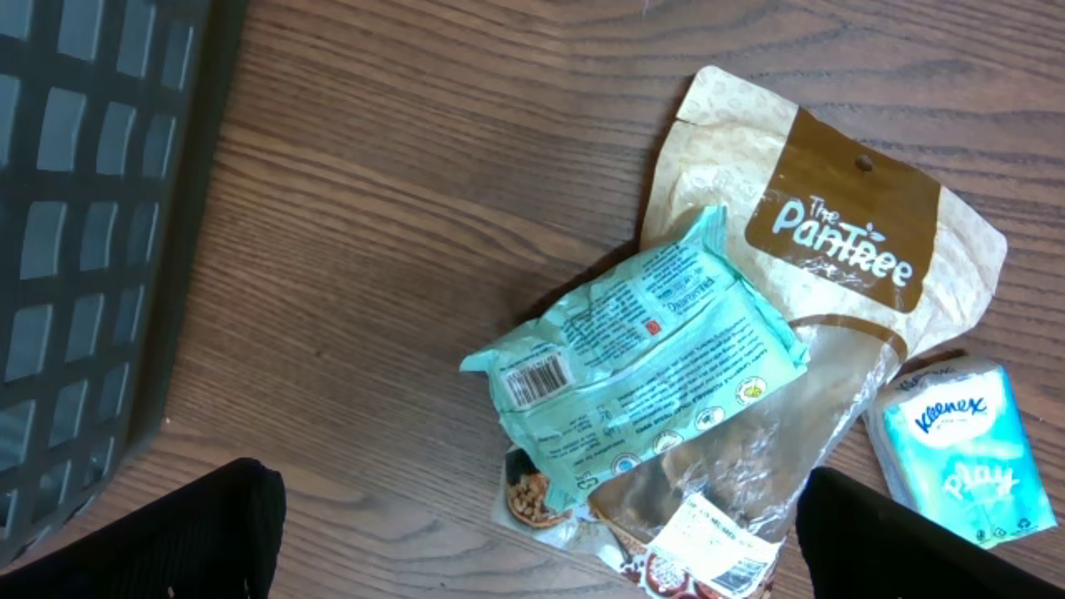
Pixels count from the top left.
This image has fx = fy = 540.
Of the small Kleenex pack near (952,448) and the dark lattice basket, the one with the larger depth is the small Kleenex pack.
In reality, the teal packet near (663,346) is 7.4 cm wide.
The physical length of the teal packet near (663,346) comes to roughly 11.5 cm.
